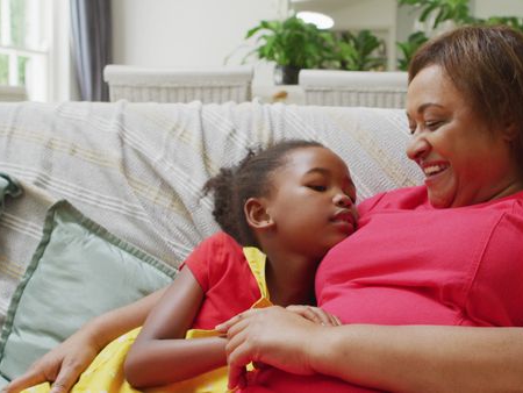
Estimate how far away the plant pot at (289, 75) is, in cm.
386.9
